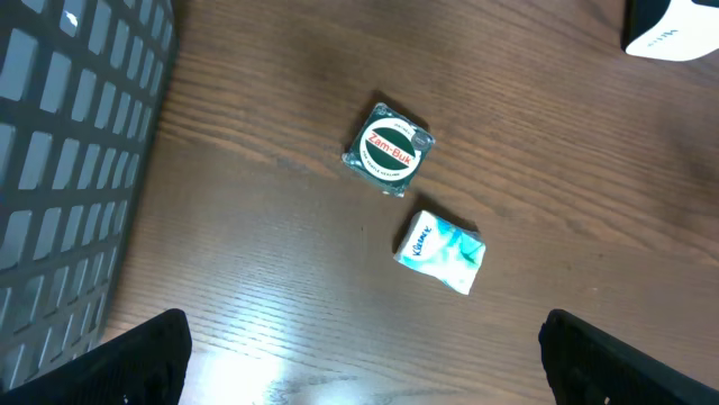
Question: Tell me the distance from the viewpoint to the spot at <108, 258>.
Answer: 10.6 inches from the camera.

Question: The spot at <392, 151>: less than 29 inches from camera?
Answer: Yep.

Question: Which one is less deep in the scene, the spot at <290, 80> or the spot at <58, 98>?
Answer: The closer one is the spot at <58, 98>.

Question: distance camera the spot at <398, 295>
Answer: It's roughly 13.8 inches from the lens.

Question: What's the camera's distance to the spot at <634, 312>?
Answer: I'd say 15.3 inches.

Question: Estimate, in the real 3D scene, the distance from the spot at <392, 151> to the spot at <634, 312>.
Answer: I get 12.5 inches.

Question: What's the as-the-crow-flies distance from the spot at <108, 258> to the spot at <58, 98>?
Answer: ~5.8 inches

